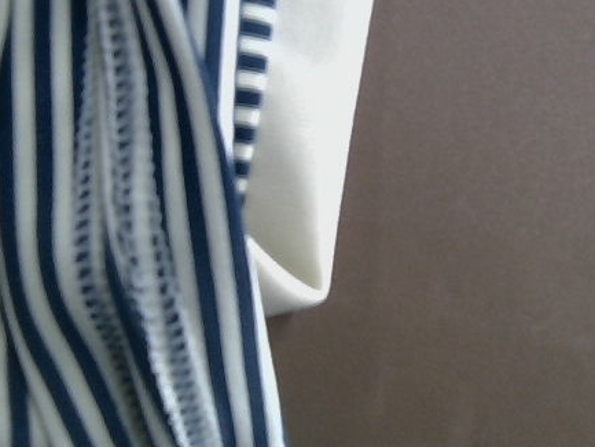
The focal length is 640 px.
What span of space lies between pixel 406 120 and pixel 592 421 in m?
0.087

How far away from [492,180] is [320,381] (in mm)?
60

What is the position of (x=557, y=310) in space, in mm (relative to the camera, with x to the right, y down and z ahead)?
(62, 21, 148)

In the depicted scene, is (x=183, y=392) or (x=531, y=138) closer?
(x=183, y=392)

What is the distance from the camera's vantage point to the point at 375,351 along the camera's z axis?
0.143 m

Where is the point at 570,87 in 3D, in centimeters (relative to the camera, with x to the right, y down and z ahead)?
(6.4, -3.2, 14.5)

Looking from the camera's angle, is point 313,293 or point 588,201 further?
point 588,201

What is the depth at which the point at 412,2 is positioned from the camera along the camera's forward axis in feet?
0.454

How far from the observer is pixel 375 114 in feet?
0.457

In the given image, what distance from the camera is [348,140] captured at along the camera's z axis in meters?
0.134

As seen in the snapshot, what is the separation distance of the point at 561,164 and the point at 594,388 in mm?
55

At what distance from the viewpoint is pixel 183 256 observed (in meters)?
0.113

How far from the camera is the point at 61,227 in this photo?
115 mm

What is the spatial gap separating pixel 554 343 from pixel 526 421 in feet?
0.065

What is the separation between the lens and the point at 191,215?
0.369ft

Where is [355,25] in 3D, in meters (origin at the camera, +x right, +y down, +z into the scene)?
(0.012, -0.041, 0.129)

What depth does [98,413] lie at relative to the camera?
119mm

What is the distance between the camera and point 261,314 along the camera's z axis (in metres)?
0.119

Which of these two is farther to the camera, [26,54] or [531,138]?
[531,138]

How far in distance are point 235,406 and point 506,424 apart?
70mm

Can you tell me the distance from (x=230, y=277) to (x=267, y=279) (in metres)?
0.010
